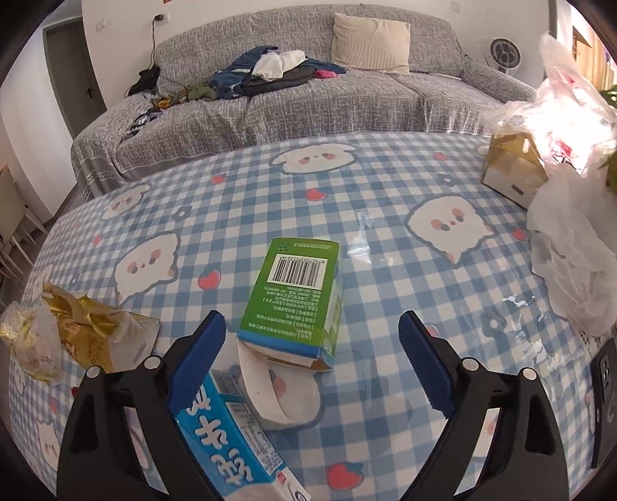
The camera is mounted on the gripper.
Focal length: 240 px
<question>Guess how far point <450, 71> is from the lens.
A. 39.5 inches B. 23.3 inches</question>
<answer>A.</answer>
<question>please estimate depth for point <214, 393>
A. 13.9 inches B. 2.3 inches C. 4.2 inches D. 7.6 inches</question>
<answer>C.</answer>
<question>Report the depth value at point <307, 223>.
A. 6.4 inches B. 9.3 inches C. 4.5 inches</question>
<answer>B.</answer>
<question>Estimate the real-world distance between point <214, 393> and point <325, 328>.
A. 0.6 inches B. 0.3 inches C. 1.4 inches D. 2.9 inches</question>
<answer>D.</answer>
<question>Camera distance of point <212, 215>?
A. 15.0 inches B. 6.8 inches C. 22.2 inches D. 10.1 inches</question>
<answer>D.</answer>
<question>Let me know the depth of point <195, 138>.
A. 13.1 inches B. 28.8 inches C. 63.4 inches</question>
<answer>B.</answer>
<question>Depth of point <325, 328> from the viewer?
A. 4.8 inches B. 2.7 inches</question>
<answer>A.</answer>
